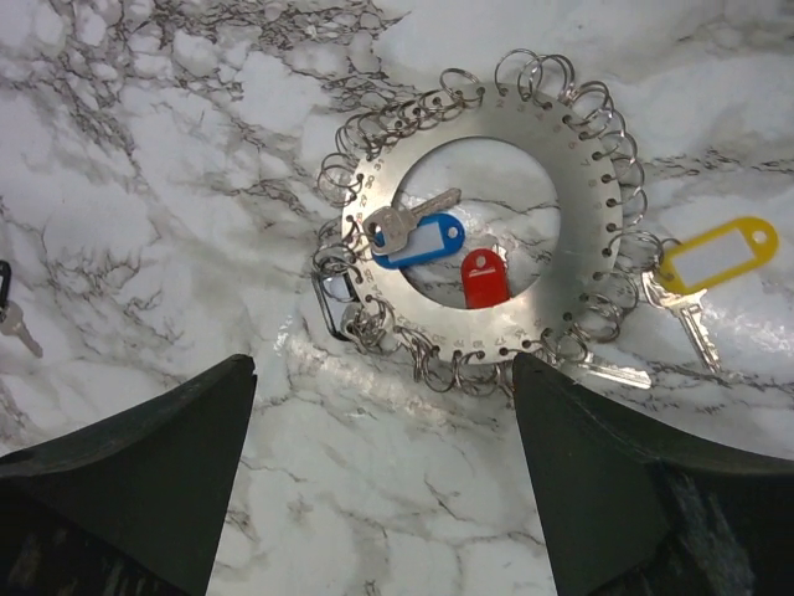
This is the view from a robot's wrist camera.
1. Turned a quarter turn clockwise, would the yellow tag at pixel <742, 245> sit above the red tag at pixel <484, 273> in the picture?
no
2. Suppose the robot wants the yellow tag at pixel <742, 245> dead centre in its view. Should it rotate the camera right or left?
right
